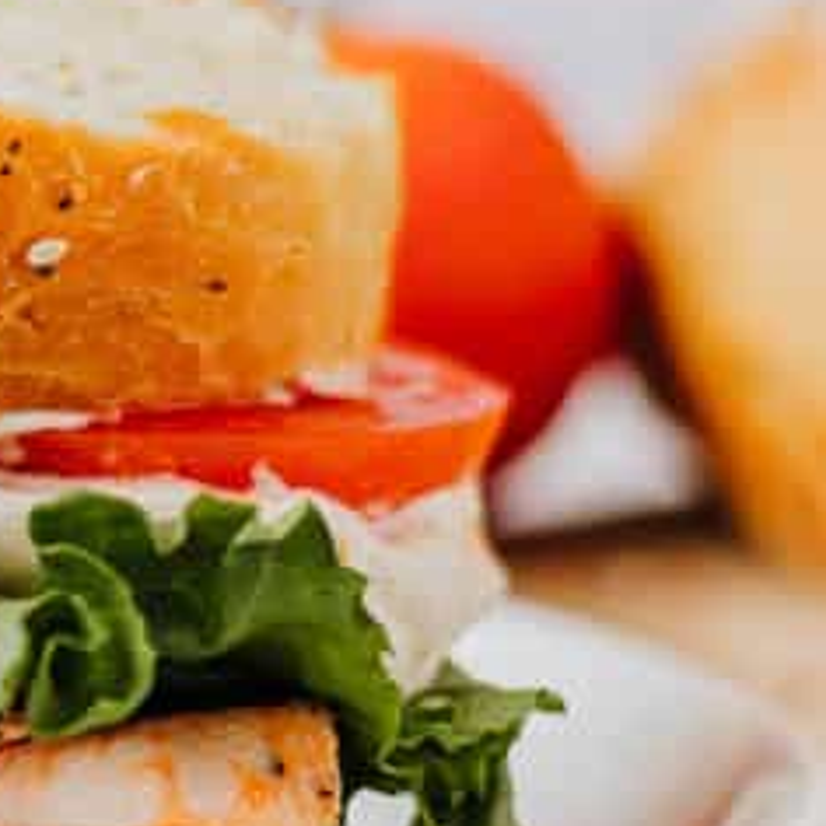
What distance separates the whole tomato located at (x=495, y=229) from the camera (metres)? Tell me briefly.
Depth: 0.565 m.
